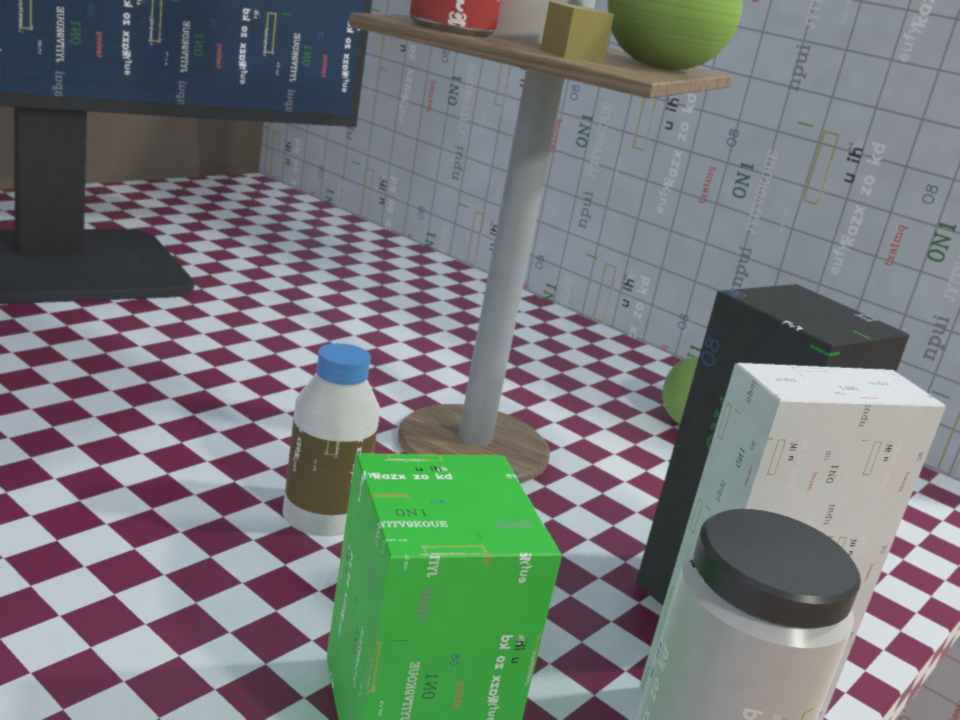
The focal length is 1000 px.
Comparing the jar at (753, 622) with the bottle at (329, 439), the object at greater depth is the bottle.
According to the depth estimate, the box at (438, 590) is 40.1 cm from the camera.
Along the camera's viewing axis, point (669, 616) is 41.5 cm out.
